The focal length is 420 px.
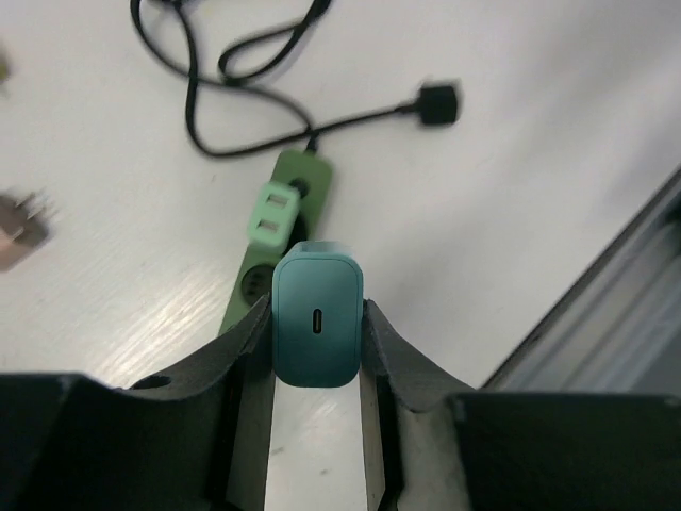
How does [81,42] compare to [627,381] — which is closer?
[81,42]

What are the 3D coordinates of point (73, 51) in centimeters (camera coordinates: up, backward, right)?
(16.9, -33.8, -21.7)

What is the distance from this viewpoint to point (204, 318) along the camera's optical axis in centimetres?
32.8

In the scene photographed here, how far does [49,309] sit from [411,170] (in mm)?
311

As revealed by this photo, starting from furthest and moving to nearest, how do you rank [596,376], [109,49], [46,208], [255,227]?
[596,376] > [109,49] > [46,208] > [255,227]

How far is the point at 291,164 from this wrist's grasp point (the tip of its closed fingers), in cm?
19.9

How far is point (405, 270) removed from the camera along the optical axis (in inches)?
14.02

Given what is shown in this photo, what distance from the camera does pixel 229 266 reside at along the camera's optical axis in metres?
0.34

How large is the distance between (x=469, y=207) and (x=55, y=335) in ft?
1.15

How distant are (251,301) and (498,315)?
0.21 m

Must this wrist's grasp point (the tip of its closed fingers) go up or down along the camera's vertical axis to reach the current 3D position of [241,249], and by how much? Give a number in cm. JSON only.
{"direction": "up", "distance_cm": 2.5}

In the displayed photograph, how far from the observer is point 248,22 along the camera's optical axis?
14.27 inches

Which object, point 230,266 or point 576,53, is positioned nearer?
point 230,266

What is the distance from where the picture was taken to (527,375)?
0.36 m

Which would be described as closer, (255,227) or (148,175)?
(255,227)

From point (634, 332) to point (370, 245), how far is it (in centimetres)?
25.9

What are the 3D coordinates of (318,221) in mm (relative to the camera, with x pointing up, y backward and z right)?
(30, -350, -17)

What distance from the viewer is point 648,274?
38.9 cm

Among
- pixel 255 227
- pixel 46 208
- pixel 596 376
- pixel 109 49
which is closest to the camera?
pixel 255 227

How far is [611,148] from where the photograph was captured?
401mm

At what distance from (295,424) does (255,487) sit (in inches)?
9.47

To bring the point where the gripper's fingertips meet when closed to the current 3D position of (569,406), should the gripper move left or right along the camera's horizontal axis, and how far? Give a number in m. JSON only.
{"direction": "right", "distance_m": 0.024}

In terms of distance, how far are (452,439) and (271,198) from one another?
0.25m

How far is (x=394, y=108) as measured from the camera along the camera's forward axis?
36.7 cm

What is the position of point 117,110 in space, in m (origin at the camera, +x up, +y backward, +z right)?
(0.121, -0.337, -0.181)

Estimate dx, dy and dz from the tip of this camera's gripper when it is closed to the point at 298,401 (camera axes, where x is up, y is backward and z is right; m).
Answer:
(-0.096, -0.181, -0.026)

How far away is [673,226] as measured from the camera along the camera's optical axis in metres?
0.40
